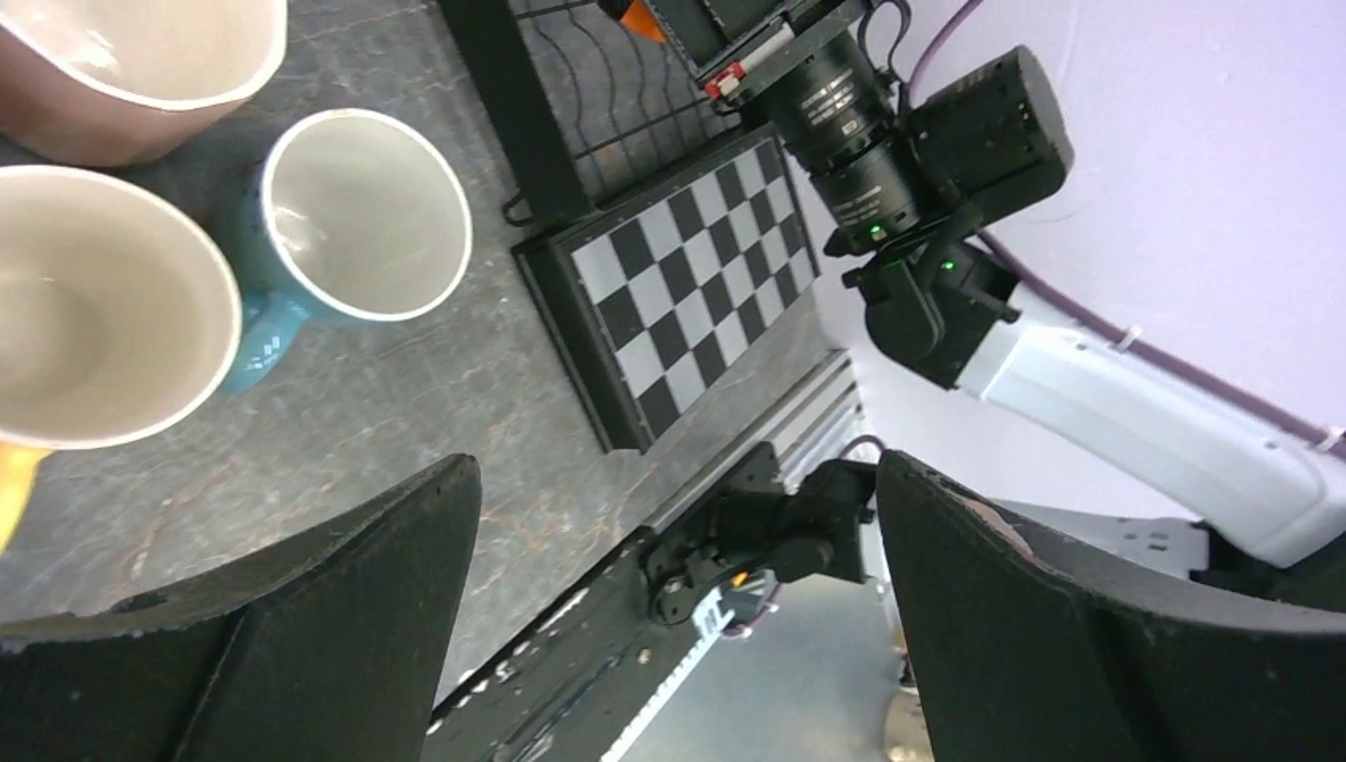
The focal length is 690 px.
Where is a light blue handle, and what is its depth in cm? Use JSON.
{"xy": [273, 313], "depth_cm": 24.9}
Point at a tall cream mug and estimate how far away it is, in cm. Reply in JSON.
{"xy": [119, 292], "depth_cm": 24.9}
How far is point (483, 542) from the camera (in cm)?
41.3
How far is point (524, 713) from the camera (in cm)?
42.8
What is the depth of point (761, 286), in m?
0.600
